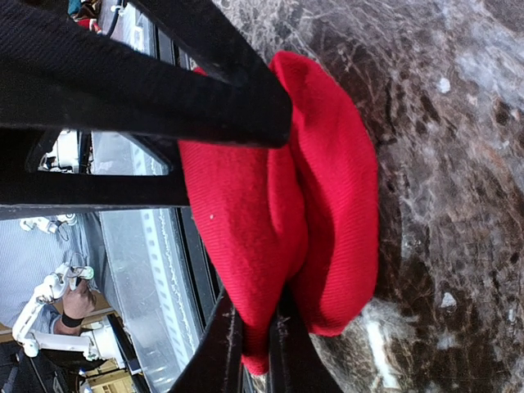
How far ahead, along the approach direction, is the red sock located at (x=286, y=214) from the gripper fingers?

Approximately 0.006 m.

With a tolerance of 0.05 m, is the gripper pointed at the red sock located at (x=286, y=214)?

Yes.

